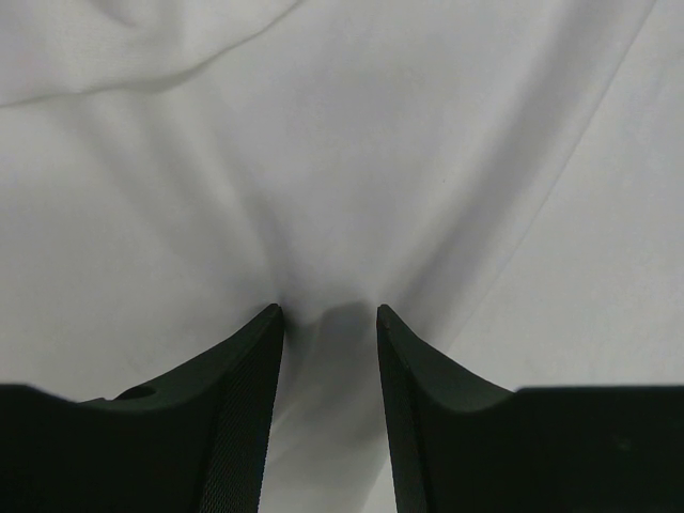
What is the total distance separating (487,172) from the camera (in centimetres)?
15.6

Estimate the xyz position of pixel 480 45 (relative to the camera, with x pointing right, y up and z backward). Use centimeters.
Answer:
(4.7, 7.5, -14.4)

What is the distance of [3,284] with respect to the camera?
13.3cm

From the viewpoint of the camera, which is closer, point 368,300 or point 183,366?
point 183,366

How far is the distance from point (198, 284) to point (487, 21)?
135 mm

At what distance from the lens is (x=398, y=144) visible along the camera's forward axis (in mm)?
147

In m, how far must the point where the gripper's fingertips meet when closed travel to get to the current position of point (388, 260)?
0.031

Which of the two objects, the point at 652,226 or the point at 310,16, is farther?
the point at 652,226

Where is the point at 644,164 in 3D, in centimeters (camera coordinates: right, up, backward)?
(12.2, 4.0, -16.8)

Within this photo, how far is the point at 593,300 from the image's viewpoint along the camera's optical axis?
179mm

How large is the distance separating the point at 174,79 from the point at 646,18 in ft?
0.556

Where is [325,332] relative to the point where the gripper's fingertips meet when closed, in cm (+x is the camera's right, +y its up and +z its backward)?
(-0.1, -0.8, -0.9)

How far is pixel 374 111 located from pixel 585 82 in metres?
0.082

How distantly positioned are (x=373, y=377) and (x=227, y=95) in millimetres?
116

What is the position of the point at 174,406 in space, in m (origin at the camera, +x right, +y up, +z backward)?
(-0.025, -0.021, -0.061)

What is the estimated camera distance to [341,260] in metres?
0.153

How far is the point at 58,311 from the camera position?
138mm

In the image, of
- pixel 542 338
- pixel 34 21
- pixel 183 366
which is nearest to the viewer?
pixel 183 366

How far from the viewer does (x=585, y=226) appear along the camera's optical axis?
0.555 feet

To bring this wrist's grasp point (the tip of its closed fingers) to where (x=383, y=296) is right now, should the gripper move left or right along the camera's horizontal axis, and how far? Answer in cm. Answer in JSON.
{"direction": "right", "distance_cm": 2.1}

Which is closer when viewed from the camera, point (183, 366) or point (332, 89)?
point (183, 366)

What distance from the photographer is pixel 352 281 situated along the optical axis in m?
0.155

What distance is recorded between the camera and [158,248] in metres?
0.140

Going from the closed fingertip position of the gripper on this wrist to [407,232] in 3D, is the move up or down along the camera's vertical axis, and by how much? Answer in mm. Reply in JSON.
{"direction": "up", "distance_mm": 30}

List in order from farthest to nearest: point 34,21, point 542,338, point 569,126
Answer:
point 542,338 → point 569,126 → point 34,21

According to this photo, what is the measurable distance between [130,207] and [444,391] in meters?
0.114

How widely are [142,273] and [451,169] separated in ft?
0.375
